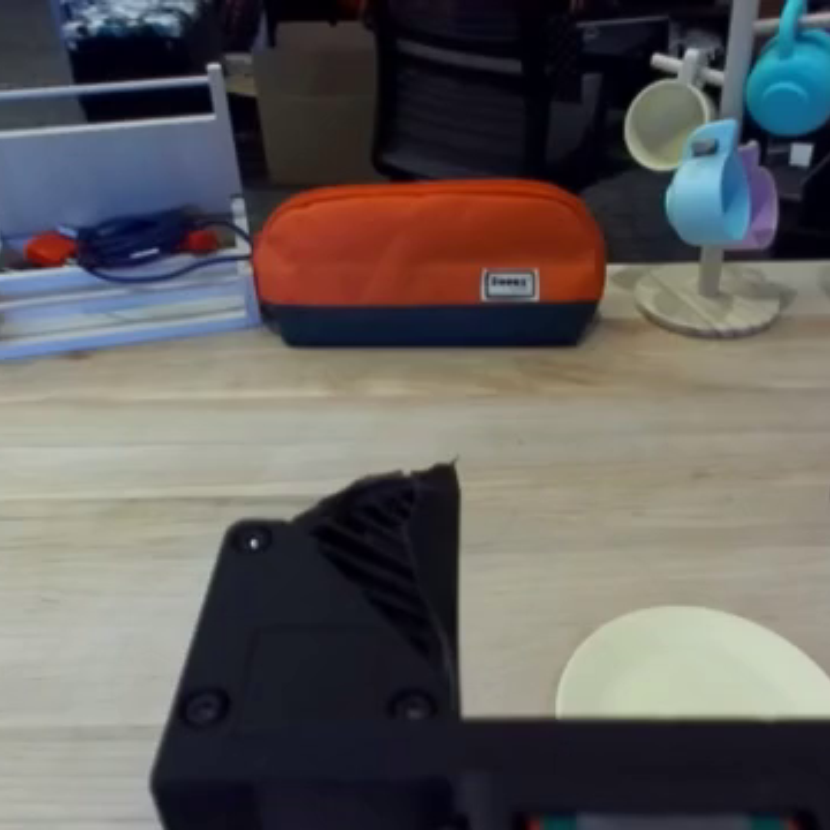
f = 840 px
Q: how big is the orange pouch lengthwise
A: 23.4 cm
Q: Based on this photo, what's the distance between the mug tree at (738, 70) and the orange pouch at (429, 261)?
A: 21.9 cm
Q: Could a parallel gripper set to 5 cm close around the orange pouch?
A: no
Q: What's the depth to the mug tree?
A: 50.6 cm
